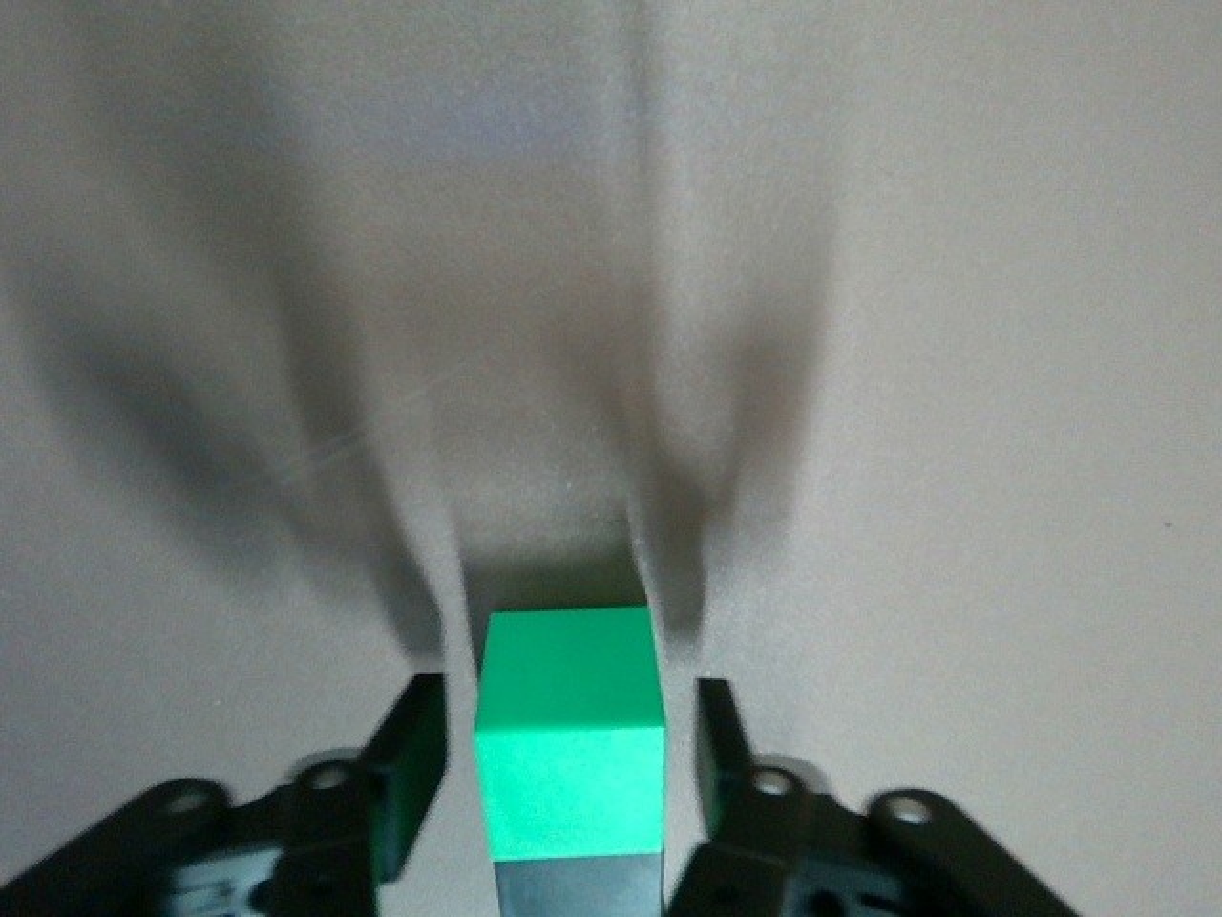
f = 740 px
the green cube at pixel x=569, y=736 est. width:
3 centimeters.
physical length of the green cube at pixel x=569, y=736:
4 centimeters.
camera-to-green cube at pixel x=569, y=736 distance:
12 centimeters.
